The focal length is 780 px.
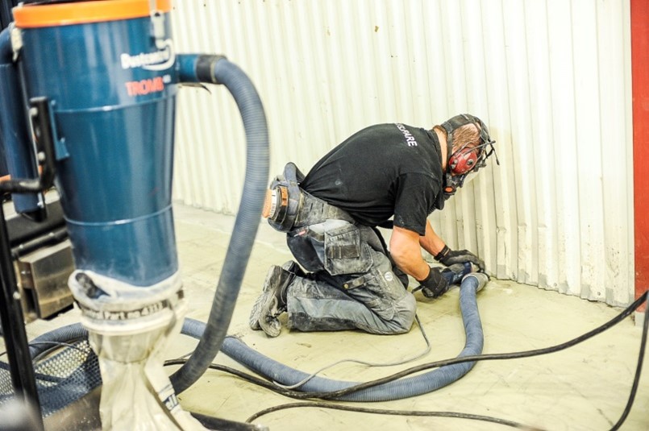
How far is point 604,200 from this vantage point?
3592 millimetres

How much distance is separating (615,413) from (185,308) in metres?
1.64

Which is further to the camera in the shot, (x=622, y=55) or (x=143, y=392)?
(x=622, y=55)

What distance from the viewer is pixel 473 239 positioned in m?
4.22

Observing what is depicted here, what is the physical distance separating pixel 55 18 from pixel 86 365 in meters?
1.34

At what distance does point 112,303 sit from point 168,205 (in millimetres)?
318

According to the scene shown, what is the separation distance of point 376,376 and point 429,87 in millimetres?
1627

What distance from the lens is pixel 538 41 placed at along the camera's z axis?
3596 mm

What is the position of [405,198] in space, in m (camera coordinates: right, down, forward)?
(0.36, -0.08, 3.48)

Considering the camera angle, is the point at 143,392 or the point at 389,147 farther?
the point at 389,147

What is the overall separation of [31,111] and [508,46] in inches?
95.8

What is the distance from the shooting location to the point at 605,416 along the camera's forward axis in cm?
283

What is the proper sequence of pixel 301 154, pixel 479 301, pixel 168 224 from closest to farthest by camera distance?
pixel 168 224 < pixel 479 301 < pixel 301 154

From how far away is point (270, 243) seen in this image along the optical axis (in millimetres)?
5047

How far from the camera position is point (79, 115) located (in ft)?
6.57

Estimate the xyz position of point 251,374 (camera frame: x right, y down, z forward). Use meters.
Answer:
(-0.31, 0.69, 3.36)

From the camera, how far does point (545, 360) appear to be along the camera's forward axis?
3262 mm

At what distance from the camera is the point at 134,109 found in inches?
80.1

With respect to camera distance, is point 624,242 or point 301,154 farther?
point 301,154

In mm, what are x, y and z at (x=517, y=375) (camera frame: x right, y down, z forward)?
(785, 650, 3160)

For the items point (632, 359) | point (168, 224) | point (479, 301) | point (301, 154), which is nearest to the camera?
point (168, 224)

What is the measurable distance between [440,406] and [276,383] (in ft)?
2.28

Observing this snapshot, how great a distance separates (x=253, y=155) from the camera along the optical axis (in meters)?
2.12
